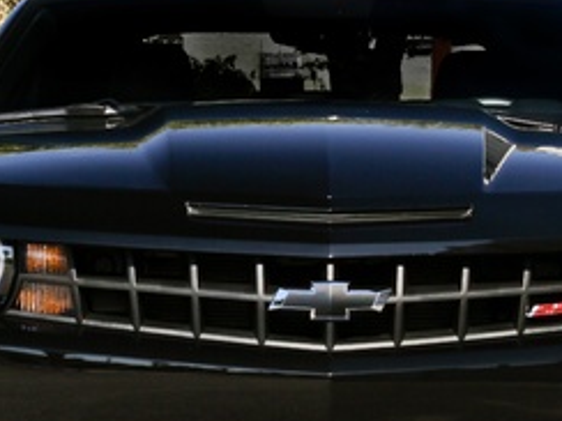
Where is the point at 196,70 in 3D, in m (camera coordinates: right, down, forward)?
(-0.21, -0.35, 6.00)

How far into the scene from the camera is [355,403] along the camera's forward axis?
14.3 ft

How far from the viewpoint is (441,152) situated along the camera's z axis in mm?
4753

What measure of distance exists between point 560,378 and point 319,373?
449 mm

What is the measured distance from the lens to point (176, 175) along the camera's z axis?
4597 mm

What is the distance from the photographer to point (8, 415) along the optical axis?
4.47 meters

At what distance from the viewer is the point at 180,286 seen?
4427 millimetres

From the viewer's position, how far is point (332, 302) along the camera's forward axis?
14.3ft

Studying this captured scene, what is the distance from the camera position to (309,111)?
17.0ft

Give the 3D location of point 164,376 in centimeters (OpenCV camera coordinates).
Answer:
(-21, 30, 437)

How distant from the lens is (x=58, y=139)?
5007mm

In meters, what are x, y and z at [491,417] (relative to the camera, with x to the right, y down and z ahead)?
(0.39, 0.38, 4.39)

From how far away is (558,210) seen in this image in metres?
4.50

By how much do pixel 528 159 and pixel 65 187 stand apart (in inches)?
36.2
